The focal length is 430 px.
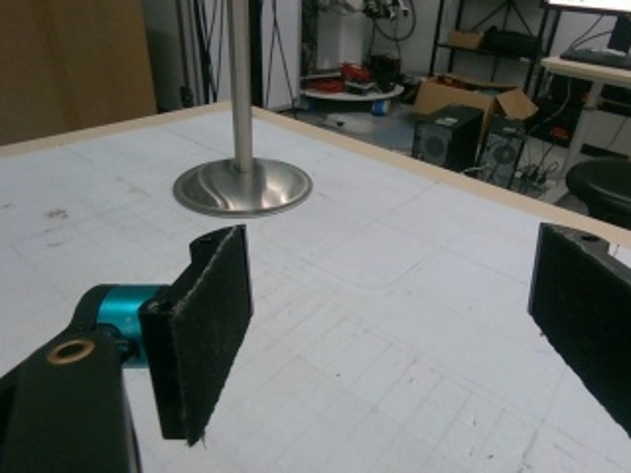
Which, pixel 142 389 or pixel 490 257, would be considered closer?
pixel 142 389

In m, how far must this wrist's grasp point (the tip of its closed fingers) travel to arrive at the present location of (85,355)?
0.070

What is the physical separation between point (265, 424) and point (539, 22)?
3527mm

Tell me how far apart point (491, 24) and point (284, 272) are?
3.460 meters

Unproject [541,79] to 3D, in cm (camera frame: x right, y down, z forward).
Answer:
(162.2, -112.7, 295.0)

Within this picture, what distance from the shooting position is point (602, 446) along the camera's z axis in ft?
0.722

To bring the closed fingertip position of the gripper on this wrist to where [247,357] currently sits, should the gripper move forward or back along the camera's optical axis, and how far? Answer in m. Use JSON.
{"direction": "forward", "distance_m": 0.159}

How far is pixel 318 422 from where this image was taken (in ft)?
0.762

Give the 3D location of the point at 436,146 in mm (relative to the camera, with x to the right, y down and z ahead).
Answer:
(515, -380, 1780)

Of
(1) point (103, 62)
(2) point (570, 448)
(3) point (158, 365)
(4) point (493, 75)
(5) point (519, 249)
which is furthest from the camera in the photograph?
(4) point (493, 75)

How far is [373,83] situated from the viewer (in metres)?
3.161

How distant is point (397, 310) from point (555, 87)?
2.817 m

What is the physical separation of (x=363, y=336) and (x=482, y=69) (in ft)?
11.860

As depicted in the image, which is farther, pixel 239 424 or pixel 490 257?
pixel 490 257

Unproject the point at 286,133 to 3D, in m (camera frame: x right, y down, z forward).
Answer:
(-0.041, -0.153, 0.640)

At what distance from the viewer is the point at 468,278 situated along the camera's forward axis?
1.133 feet

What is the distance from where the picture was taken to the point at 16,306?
307 mm

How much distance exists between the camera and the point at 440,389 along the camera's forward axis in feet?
0.825

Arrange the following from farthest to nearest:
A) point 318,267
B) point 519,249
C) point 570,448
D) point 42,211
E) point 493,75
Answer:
point 493,75, point 42,211, point 519,249, point 318,267, point 570,448

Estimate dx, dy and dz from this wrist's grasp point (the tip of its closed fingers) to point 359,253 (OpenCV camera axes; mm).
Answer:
(22, 8, 262)

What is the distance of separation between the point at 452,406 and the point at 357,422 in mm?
56

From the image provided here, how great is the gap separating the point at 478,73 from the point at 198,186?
3.501 meters

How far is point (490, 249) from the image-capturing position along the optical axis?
15.08 inches

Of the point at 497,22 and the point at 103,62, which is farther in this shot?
the point at 497,22

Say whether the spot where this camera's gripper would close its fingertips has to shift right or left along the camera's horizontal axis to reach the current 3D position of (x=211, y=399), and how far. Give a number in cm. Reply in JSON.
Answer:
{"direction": "left", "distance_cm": 3.5}

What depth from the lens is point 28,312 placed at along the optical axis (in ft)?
0.992

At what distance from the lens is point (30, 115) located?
5.341ft
